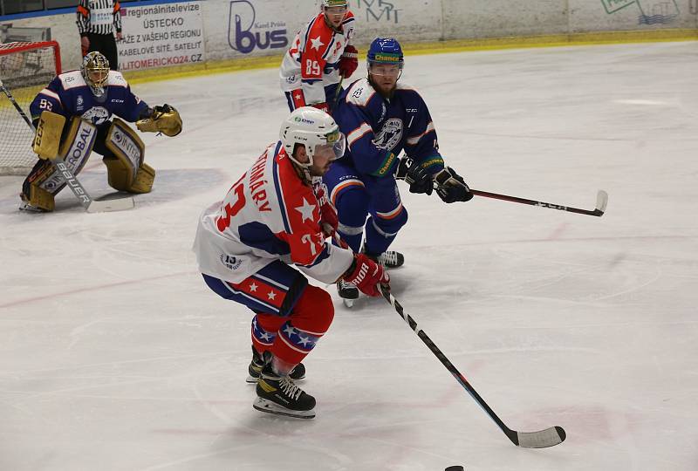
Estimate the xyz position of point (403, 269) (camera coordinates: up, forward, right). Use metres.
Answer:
(-0.14, 7.98, 0.23)

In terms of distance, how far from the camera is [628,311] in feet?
22.0

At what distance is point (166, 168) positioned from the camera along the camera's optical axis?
12.5 metres

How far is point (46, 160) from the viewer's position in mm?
10469

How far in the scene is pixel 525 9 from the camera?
2289 centimetres

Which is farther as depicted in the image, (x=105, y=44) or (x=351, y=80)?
(x=351, y=80)

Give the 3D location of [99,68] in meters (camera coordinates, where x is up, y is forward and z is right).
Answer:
(0.90, 10.14, -1.34)

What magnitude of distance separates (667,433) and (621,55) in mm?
15700

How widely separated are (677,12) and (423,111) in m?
15.1

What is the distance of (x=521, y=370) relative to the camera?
5816mm

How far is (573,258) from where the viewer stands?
26.1 feet

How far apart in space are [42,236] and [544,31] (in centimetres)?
1419

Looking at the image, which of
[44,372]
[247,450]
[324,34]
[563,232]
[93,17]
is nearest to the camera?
[247,450]

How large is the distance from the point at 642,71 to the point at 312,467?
13.5 m

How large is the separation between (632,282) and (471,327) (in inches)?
38.6

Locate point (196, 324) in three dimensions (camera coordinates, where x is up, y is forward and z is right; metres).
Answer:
(-0.32, 6.88, -0.56)

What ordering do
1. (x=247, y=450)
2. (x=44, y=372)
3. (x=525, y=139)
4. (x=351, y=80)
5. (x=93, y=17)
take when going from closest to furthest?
1. (x=247, y=450)
2. (x=44, y=372)
3. (x=525, y=139)
4. (x=93, y=17)
5. (x=351, y=80)

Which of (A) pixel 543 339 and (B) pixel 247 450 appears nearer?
(B) pixel 247 450

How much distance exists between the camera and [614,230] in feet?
28.3

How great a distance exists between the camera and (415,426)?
516 cm

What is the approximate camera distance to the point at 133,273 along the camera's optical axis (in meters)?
8.14

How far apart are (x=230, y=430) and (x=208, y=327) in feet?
5.29
